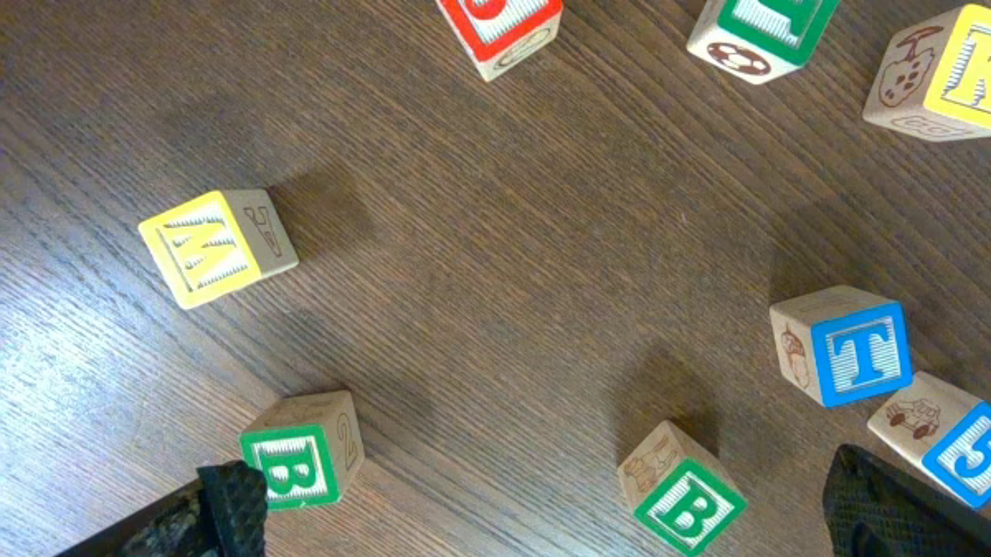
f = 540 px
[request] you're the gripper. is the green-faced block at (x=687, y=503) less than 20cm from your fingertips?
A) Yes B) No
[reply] A
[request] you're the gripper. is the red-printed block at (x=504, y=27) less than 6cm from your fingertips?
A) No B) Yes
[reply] A
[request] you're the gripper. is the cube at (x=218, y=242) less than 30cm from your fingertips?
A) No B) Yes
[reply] B
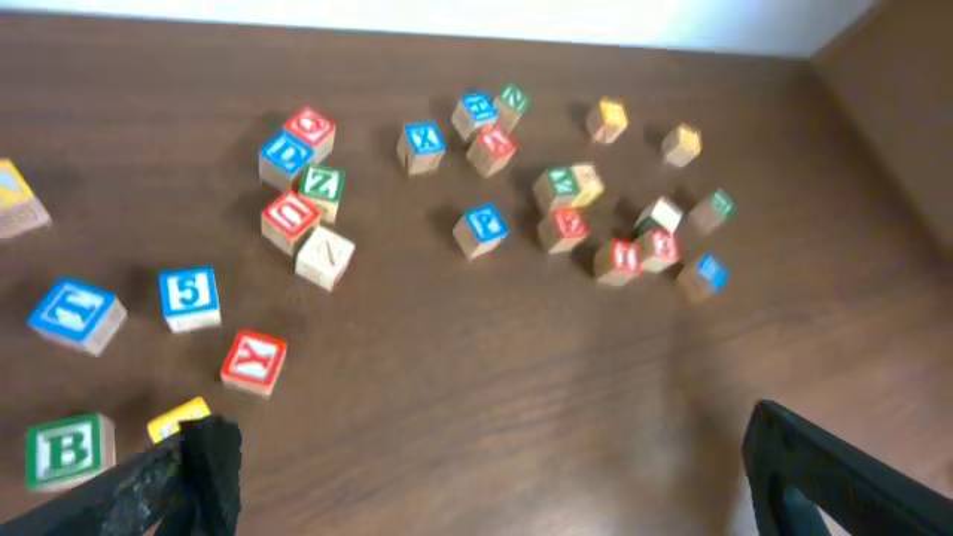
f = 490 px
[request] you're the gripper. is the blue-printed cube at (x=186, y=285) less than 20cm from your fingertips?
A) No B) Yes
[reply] A
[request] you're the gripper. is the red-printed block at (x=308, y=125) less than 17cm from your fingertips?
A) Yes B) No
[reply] B
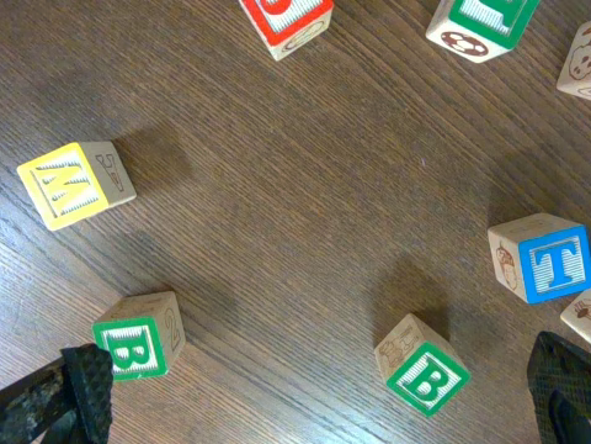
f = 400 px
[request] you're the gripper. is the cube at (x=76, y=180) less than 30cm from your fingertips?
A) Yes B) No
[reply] A
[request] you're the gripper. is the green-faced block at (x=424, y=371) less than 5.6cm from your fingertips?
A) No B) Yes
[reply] A
